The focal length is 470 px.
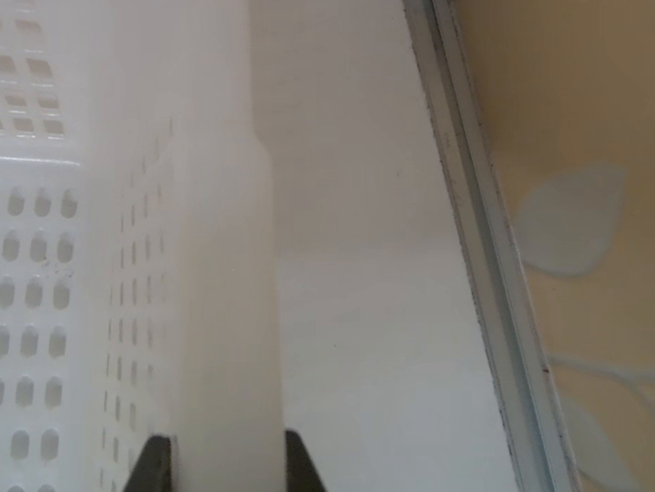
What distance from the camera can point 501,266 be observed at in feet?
0.94

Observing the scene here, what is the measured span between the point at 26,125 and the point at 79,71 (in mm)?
39

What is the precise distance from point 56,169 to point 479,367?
0.19 m

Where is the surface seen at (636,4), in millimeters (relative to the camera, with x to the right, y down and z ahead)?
(128, -98, 232)

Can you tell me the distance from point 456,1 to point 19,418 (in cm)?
31.5

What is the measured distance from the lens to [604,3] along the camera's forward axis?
0.24m

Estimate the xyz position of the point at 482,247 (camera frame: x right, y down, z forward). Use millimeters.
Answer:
(77, -1, 279)

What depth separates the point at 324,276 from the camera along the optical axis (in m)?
0.20

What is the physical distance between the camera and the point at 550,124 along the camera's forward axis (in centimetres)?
27.7

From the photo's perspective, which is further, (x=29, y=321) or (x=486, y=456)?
(x=486, y=456)

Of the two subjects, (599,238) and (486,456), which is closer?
(486,456)

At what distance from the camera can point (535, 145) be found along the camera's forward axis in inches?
11.25

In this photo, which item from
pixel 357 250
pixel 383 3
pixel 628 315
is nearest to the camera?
pixel 357 250

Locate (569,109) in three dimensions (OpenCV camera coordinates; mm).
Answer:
(116, -66, 267)

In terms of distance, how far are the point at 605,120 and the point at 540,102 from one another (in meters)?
0.04

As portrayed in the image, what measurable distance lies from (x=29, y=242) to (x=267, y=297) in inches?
4.84

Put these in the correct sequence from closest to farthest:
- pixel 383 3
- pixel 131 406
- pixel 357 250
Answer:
pixel 131 406
pixel 357 250
pixel 383 3

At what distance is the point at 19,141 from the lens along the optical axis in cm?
15.3

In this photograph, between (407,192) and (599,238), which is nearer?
(407,192)

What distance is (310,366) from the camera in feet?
0.64

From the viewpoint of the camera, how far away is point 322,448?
7.58 inches

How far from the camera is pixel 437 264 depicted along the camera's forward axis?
0.737 ft

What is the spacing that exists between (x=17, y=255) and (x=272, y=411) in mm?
128
